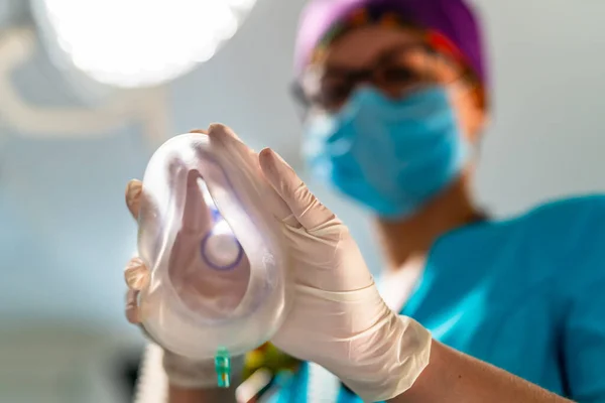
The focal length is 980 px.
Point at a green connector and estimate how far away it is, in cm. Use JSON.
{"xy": [223, 368], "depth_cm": 51.4}
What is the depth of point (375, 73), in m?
0.830
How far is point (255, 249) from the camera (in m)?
0.504
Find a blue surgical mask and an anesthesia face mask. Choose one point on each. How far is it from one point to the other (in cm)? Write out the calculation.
Blue surgical mask: pixel (388, 149), depth ≈ 80.2 cm
Anesthesia face mask: pixel (209, 250), depth ≈ 52.3 cm
Gap in the image plane ≈ 13.8 cm
Depth gap = 80.2 - 52.3 = 27.9 cm
Total distance = √(gap in the image plane² + depth gap²) = √(13.8² + 27.9²) = 31.1 cm
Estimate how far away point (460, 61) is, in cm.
85.0
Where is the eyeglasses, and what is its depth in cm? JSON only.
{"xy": [376, 76], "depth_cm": 82.9}
